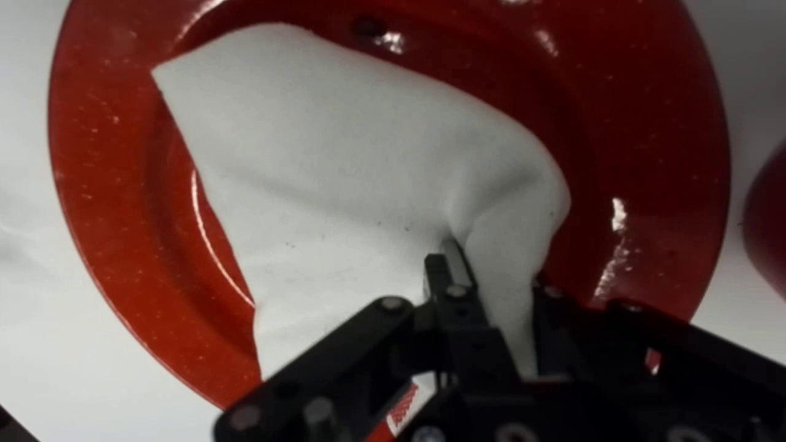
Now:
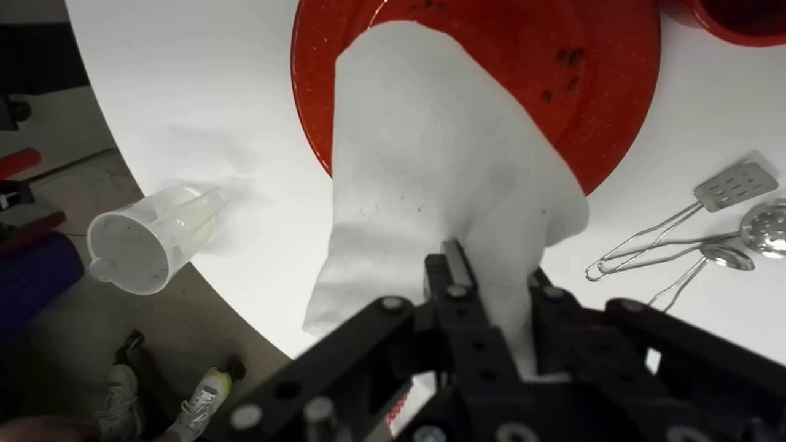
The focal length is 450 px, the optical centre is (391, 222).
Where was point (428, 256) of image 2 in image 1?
moved
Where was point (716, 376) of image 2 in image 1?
on the gripper
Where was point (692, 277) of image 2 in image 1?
out of view
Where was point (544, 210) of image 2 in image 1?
moved
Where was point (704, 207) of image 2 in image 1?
out of view
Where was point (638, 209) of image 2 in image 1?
out of view
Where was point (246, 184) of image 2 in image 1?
[19, 246]
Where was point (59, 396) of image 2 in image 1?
out of view
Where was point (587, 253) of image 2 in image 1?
out of view
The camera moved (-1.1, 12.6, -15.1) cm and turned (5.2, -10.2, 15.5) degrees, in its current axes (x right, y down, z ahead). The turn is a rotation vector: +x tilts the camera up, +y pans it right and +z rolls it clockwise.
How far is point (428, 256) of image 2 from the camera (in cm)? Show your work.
Same point in image 1: it moved, so can't triangulate
Estimated depth: about 15.4 cm
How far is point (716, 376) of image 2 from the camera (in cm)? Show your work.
Same point in image 1: it moves with the camera, so can't triangulate
Estimated depth: about 10.1 cm
